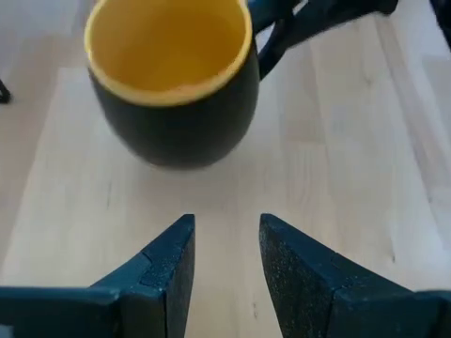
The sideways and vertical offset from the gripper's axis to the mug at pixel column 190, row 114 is 1 centimeter to the left and 3 centimeters up.
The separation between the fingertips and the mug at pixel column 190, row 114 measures 7 centimeters.
